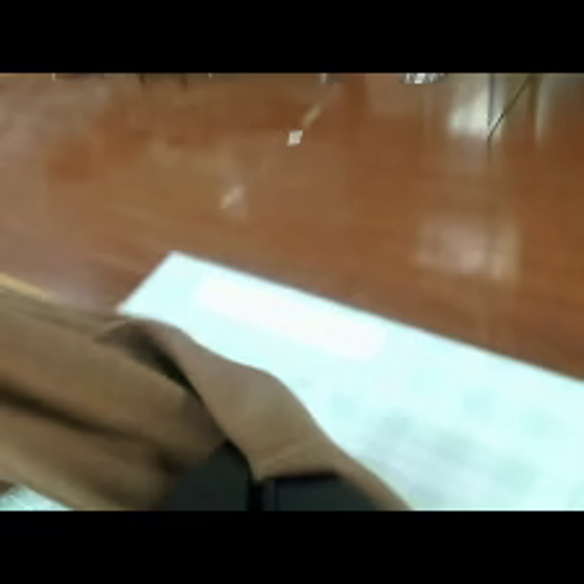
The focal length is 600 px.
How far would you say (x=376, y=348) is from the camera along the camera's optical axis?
2.730 ft

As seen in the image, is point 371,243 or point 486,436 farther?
point 371,243

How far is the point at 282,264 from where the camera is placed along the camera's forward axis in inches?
38.06

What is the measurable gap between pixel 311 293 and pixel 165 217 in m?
0.361

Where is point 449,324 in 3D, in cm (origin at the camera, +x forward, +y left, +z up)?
(81.2, -26.6, 0.0)

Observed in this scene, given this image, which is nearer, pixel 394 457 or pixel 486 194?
pixel 394 457

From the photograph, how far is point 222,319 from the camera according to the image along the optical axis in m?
0.937

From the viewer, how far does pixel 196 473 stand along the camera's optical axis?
5.95 inches

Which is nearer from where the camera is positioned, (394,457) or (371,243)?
(394,457)

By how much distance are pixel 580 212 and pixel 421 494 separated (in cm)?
49.3

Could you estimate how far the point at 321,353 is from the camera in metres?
0.849

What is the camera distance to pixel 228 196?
3.662 ft

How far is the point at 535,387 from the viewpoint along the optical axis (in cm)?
73.7

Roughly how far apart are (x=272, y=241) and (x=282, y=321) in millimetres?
172

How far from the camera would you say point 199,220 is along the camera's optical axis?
1091mm

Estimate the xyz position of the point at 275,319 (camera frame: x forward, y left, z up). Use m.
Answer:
(0.911, -0.033, 0.008)

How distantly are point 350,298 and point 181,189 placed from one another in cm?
45.8

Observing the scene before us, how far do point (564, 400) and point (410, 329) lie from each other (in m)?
0.207

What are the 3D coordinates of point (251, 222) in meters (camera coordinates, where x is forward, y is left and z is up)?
(1.050, 0.003, 0.179)

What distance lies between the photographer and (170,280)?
102.5 cm

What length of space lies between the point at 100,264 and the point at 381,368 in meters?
0.549
